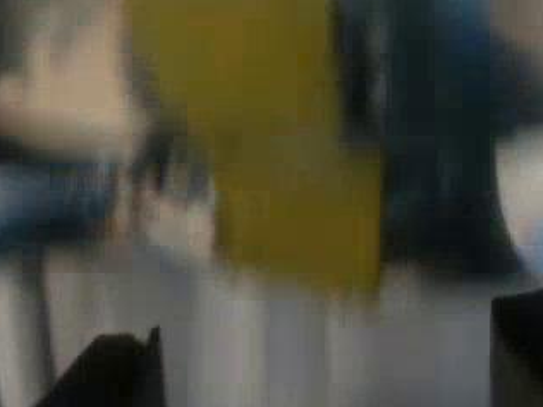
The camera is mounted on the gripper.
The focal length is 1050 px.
Input: In this picture, how far from the camera is pixel (x=6, y=387)?
Options: 19.9 cm | 41.6 cm
Output: 19.9 cm
Input: Where along the depth axis is pixel (x=45, y=325), counting from the camera?
Options: 30.4 cm | 46.4 cm | 19.9 cm
Output: 19.9 cm
Input: Estimate how far from the lens pixel (x=95, y=294) is.
Options: 19.7 cm | 32.6 cm
Output: 19.7 cm
Input: Find the depth of pixel (x=43, y=291).
Options: 31.3 cm | 19.7 cm
Output: 19.7 cm
